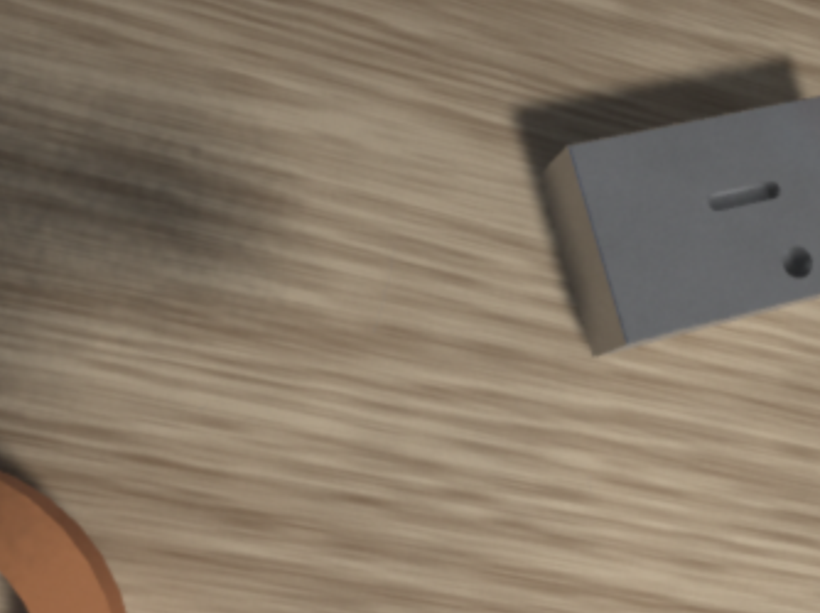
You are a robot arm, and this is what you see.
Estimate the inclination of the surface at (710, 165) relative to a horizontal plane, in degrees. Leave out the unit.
0
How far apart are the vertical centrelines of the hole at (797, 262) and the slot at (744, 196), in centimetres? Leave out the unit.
2.2
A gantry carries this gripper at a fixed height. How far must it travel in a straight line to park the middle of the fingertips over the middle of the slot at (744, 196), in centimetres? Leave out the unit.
14.1
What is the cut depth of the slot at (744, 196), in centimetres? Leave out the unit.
0.5
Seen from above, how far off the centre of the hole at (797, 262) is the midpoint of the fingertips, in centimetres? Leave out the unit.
13.9
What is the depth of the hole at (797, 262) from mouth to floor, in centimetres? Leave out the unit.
0.7
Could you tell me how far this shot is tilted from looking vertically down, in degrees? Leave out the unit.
14
